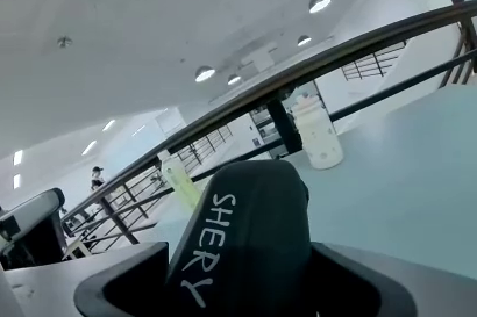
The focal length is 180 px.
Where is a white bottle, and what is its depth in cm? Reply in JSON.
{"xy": [313, 134], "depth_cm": 37.3}
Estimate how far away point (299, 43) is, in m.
5.417
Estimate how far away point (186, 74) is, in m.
5.108
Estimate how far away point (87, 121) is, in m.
3.035
